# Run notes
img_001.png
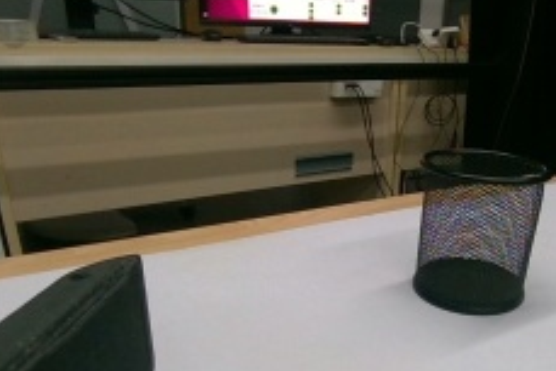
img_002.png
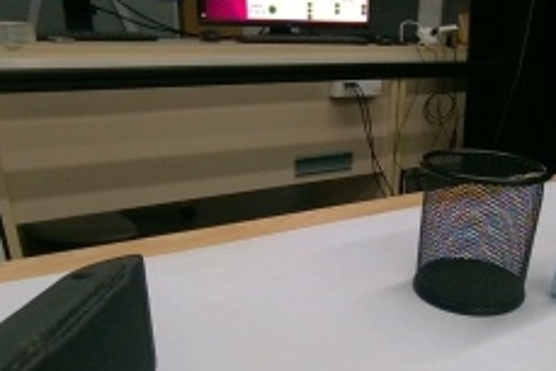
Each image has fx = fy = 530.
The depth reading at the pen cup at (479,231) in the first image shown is 14 in.
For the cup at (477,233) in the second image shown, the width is 3 in.
